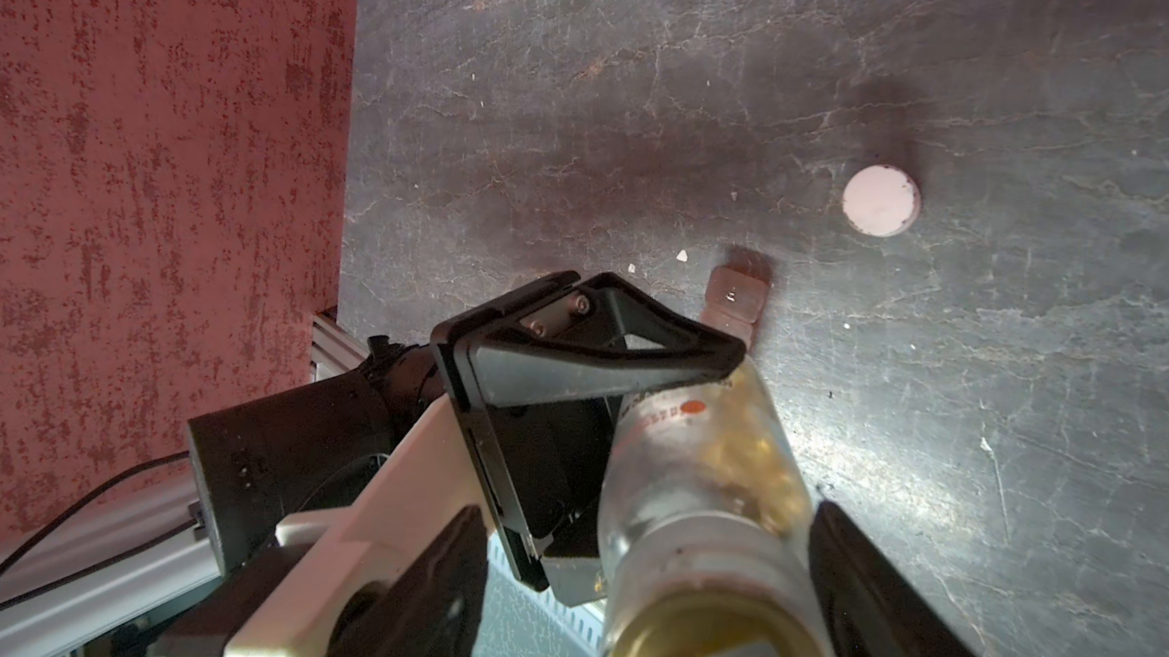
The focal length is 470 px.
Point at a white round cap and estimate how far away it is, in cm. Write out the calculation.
Position in the image: (880, 200)
Edge pixels: (858, 172), (905, 229)
Size in the image = √((905 - 858)² + (229 - 172)²) = 74 px
True size ≈ 3.3 cm
Depth = focal length · true size / size in the image = 470 · 3.3 / 74 = 21.0 cm
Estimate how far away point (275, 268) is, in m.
0.635
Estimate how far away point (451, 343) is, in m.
0.158
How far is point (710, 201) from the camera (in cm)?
34.9
